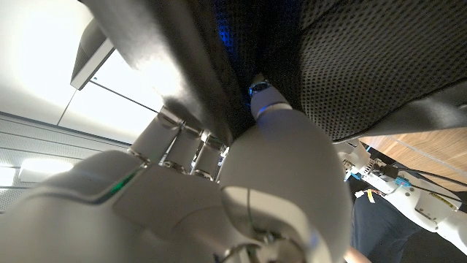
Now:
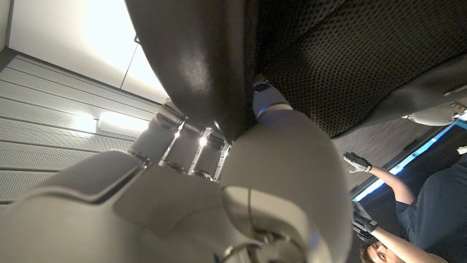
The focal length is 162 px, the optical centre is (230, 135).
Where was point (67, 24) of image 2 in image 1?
out of view
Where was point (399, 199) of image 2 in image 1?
hidden
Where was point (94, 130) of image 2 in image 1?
[10, 182]
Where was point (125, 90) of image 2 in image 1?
[64, 127]
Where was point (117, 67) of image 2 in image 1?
[54, 102]
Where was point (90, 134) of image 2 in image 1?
[4, 189]
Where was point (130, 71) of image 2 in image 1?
[72, 107]
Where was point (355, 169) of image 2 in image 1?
hidden
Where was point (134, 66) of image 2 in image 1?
[77, 100]
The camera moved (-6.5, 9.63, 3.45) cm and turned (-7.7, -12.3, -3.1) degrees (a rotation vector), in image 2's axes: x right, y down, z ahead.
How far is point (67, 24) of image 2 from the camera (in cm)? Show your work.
Same point in image 1: out of view, so can't triangulate
Depth ≈ 151.7 cm
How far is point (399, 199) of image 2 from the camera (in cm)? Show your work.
Same point in image 1: hidden, so can't triangulate
Depth ≈ 133.9 cm
